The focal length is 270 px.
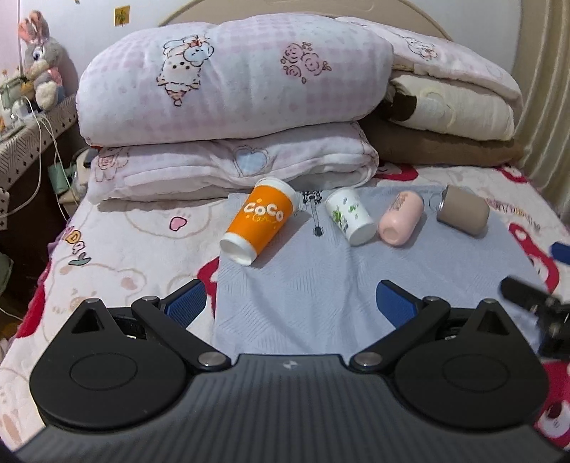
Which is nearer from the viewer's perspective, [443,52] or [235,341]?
[235,341]

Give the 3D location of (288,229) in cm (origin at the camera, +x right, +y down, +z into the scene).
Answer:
(0.4, 1.8, 45.5)

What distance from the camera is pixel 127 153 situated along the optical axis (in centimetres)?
43.1

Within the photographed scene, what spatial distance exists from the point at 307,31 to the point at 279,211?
1.059 ft

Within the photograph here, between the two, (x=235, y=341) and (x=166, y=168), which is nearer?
(x=235, y=341)

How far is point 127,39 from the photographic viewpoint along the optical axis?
395mm

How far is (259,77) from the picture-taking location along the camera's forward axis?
15.17 inches

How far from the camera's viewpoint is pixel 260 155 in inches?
19.34

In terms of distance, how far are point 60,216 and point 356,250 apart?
1.18 metres

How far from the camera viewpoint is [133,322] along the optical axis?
8.3cm

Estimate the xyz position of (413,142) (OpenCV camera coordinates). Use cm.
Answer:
(33.1, -19.9, 61.1)

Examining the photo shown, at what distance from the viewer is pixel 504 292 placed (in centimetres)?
32.1

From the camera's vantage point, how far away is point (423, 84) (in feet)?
1.71

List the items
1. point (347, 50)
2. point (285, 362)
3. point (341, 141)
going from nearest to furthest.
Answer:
point (285, 362)
point (347, 50)
point (341, 141)

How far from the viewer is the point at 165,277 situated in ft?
1.25

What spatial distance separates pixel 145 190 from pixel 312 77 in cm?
36.5

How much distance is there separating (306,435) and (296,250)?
38.3 cm

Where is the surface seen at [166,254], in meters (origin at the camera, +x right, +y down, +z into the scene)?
(-0.201, 0.060, 0.416)

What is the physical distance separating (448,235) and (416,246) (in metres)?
0.09

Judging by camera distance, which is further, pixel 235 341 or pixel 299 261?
pixel 299 261

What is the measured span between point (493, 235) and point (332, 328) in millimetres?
413

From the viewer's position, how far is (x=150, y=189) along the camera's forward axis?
1.507 feet

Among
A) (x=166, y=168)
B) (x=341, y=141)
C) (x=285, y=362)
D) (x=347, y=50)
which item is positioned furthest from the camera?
(x=341, y=141)
